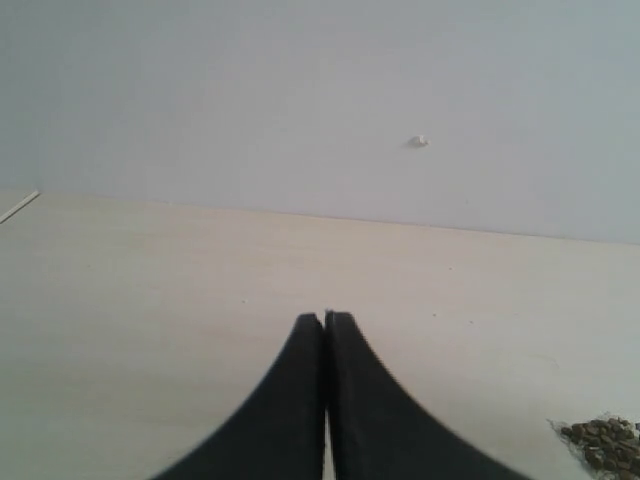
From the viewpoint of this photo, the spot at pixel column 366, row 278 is 58.8 cm away.
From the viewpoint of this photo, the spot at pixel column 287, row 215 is 73.6 cm away.
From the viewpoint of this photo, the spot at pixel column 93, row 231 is 63.6 cm away.
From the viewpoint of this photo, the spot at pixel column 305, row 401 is 7.8 cm away.
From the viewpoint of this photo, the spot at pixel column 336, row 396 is 8.6 cm away.
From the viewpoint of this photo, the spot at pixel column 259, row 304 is 51.9 cm away.
